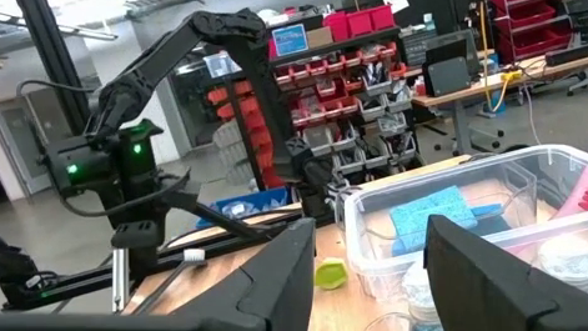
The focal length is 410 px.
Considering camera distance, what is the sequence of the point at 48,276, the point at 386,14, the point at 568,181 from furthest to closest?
the point at 386,14 → the point at 48,276 → the point at 568,181

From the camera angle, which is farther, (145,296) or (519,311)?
(145,296)

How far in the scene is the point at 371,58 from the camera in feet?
7.490

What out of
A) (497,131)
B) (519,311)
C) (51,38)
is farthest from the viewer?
(497,131)

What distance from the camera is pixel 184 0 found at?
16.801ft

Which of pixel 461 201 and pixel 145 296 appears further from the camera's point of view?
pixel 145 296

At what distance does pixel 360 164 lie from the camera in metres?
2.461

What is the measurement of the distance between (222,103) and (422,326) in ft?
9.211

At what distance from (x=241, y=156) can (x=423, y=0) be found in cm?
289.0

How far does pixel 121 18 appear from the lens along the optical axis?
5.099 meters

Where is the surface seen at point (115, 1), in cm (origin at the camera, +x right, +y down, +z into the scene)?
(-214.4, -198.0, 502.9)

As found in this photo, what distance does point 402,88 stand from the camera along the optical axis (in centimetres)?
234.1

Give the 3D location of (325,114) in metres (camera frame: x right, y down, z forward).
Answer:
(0.195, -0.310, 2.437)

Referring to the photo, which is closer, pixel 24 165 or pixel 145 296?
pixel 145 296

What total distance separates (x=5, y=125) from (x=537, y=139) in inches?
232.01

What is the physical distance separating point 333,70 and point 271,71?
1671 mm

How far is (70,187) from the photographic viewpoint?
553 millimetres

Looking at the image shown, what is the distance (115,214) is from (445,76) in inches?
84.79

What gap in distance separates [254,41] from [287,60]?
65.90 inches

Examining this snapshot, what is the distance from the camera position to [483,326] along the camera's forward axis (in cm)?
7.0

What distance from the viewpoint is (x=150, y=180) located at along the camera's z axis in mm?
613

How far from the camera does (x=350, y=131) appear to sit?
251.0 centimetres

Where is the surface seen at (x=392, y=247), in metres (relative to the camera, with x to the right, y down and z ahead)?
(0.117, 0.097, 0.469)
